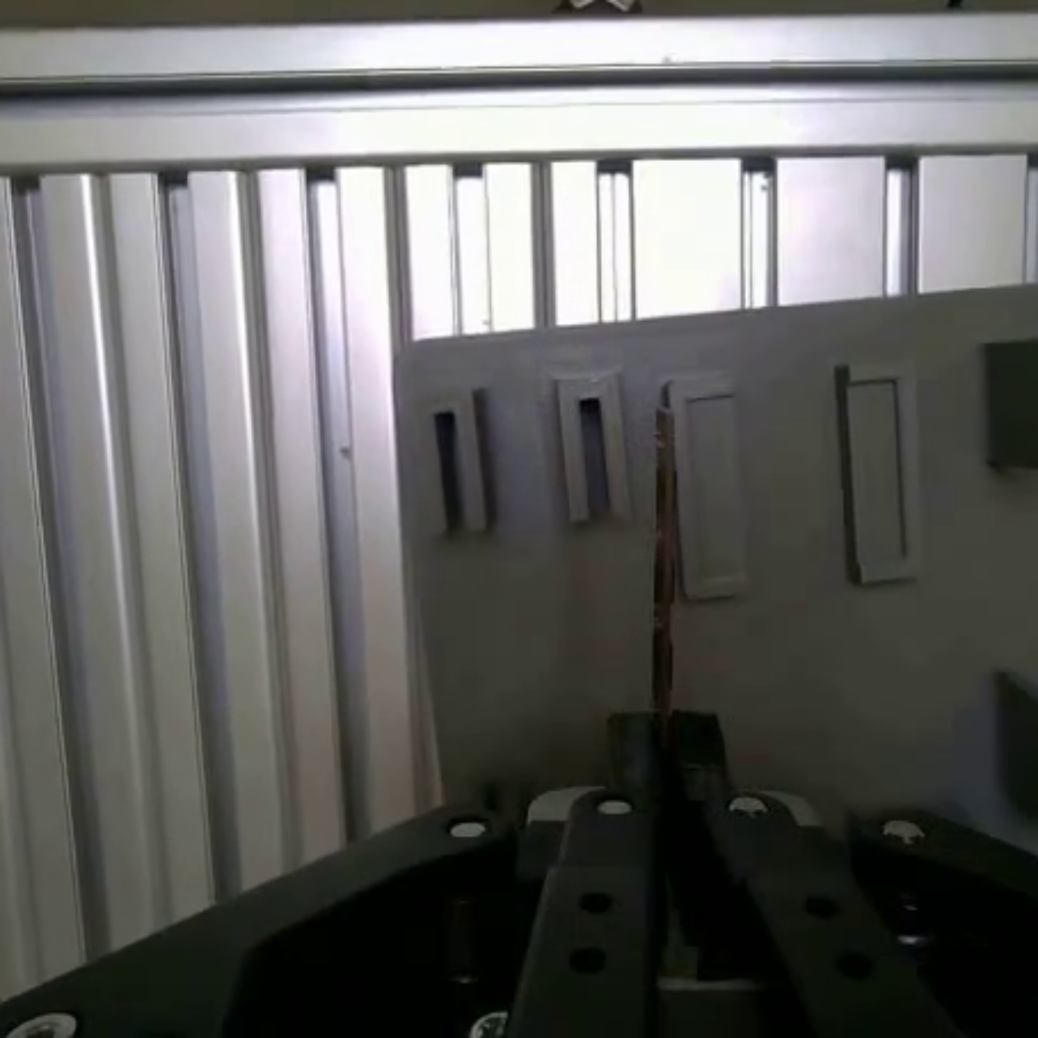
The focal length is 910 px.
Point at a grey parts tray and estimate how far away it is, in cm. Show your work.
Pixel: (869, 568)
Edge pixels: (799, 307), (834, 802)
Apparent size = sqrt((834 - 799)**2 + (802 - 307)**2) = 496 px
Real size ~ 14.0 cm
Distance from the camera = focal length * real size / apparent size = 910 * 14.0 / 496 = 25.7 cm
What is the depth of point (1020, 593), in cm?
25.2
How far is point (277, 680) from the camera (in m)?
0.258
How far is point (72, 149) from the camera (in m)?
0.239
